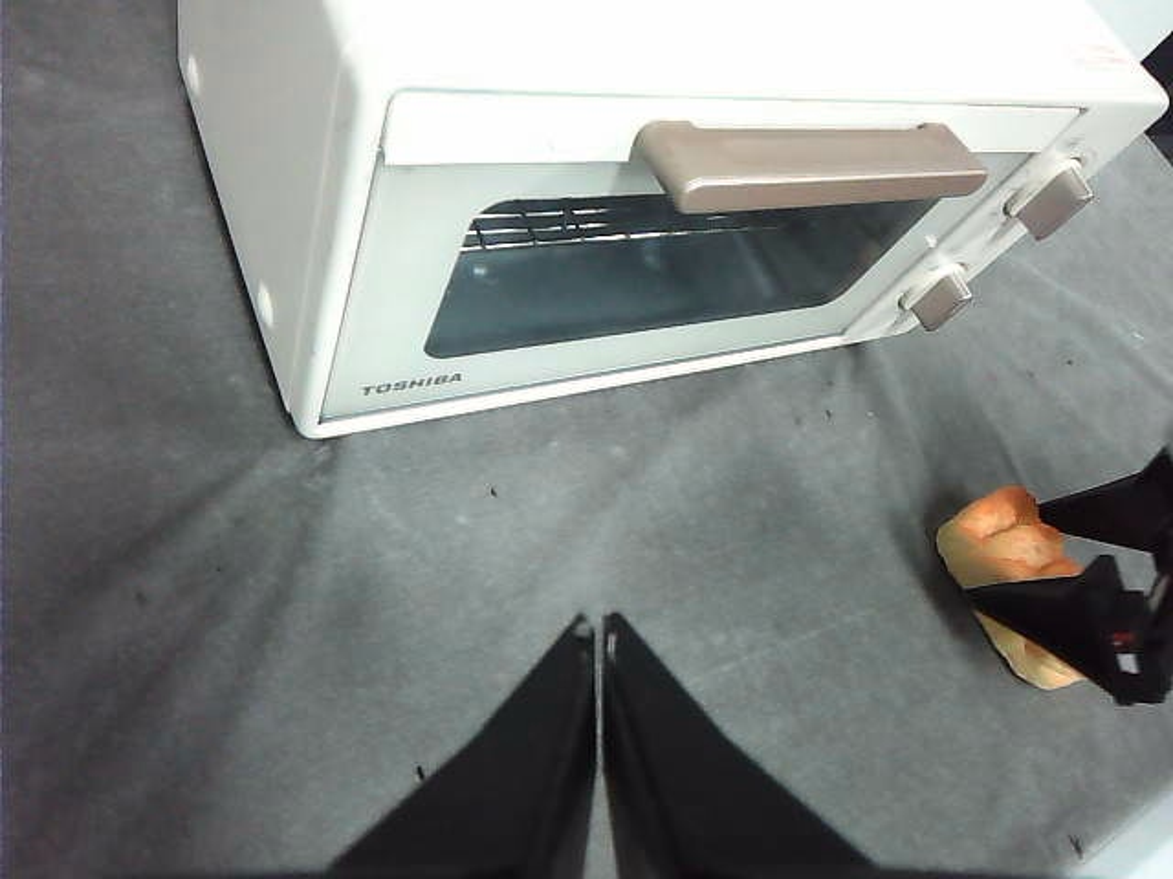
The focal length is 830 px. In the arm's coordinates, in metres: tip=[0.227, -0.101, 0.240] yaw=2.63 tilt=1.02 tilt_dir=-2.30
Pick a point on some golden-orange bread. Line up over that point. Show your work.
Golden-orange bread: at (996, 541)
Going straight down, the gripper lands at: (397, 873)
Error right in the image ≈ 0.280 m
Error up in the image ≈ 0.164 m
Image right, in the arm's axes = (cos(yaw), sin(yaw)) = (cos(2.63), sin(2.63)) = (-0.872, 0.490)
Image up, in the arm's axes = (-sin(yaw), cos(yaw)) = (-0.490, -0.872)
Move = error right · image right + error up · image up = 0.280 · (-0.872, 0.490) + 0.164 · (-0.490, -0.872) = (-0.325, -0.006) m
New position = tip + move = (0.227, -0.101) + (-0.325, -0.006) = (-0.098, -0.107) m
Length of the move = √((-0.325)² + (-0.006)²) = 0.325 m
Already lined up (within 0.02 m)? 0.325 ≥ 0.02, so no
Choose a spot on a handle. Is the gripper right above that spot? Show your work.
Handle: at (715, 169)
Going straight down, the gripper lands at: (397, 873)
Error right in the image ≈ 0.041 m
Error up in the image ≈ 0.156 m
Image right, in the arm's axes = (cos(yaw), sin(yaw)) = (cos(2.63), sin(2.63)) = (-0.872, 0.490)
Image up, in the arm's axes = (-sin(yaw), cos(yaw)) = (-0.490, -0.872)
Move = error right · image right + error up · image up = 0.041 · (-0.872, 0.490) + 0.156 · (-0.490, -0.872) = (-0.112, -0.116) m
New position = tip + move = (0.227, -0.101) + (-0.112, -0.116) = (0.115, -0.217) m
Length of the move = √((-0.112)² + (-0.116)²) = 0.161 m
Lined up (within 0.02 m)? 0.161 ≥ 0.02, so no
